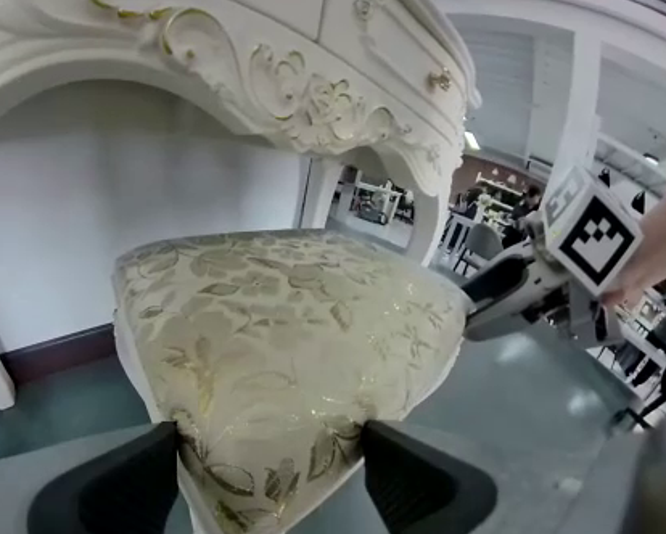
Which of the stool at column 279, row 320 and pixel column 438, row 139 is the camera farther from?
pixel column 438, row 139
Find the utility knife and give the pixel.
not in this picture
